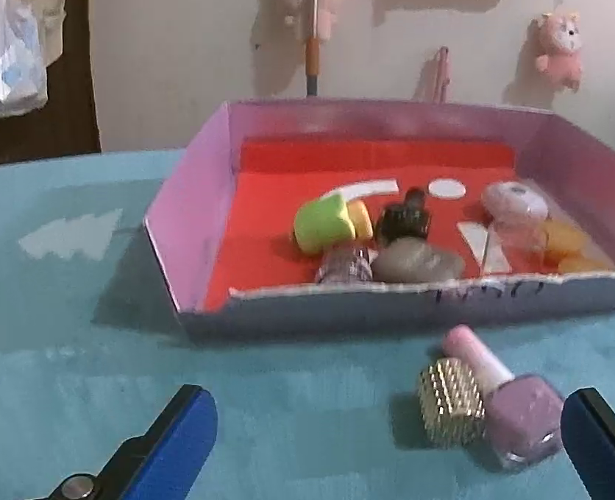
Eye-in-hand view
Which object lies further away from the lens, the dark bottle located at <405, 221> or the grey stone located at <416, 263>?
the dark bottle
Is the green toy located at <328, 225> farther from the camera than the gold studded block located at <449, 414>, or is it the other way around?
the green toy
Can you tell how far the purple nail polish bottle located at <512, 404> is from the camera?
approximately 0.165 metres
